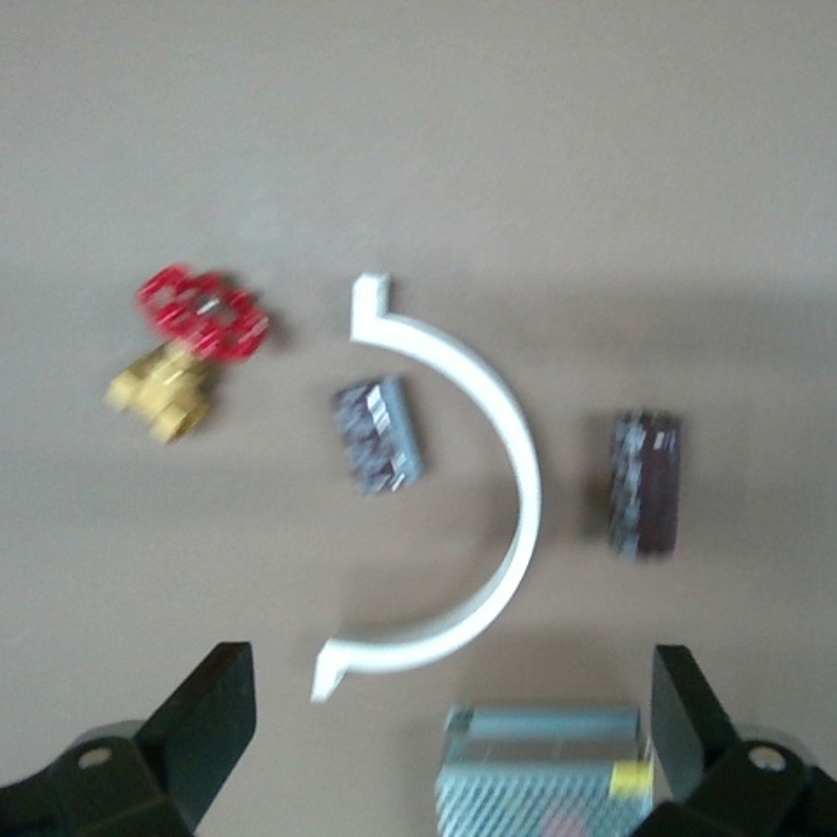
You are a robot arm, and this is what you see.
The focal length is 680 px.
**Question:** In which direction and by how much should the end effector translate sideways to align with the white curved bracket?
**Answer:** 30 millimetres left

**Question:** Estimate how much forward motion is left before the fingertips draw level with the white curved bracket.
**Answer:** around 151 millimetres

